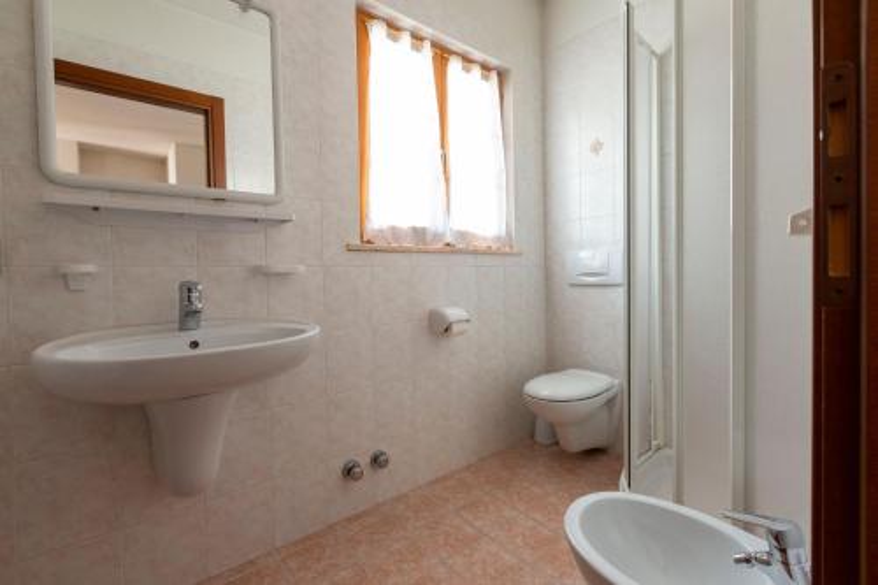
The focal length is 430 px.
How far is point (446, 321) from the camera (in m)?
1.971
